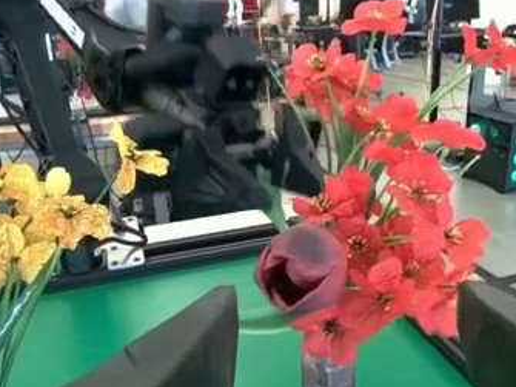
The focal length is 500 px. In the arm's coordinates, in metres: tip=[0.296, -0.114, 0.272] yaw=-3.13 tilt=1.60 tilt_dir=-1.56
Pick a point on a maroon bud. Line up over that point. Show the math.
Maroon bud: pixel (299, 269)
Spot straight below the gripper: below the picture
Gap right in the picture ≈ -0.009 m
Gap up in the picture ≈ 0.079 m
Picture right, in the arm's axes = (cos(yaw), sin(yaw)) = (cos(-3.13), sin(-3.13)) = (-1.000, -0.012)
Picture up, in the arm's axes = (-sin(yaw), cos(yaw)) = (0.012, -1.000)
Move = gap right * picture right + gap up * picture up = -0.009 * (-1.000, -0.012) + 0.079 * (0.012, -1.000) = (0.010, -0.079) m
Goal = tip + move = (0.296, -0.114) + (0.010, -0.079) = (0.306, -0.193) m
Distance to move = sqrt(0.010^2 + (-0.079)^2) = 0.080 m
Lined up to begin with (within 0.02 m)? 0.080 >= 0.02, so no
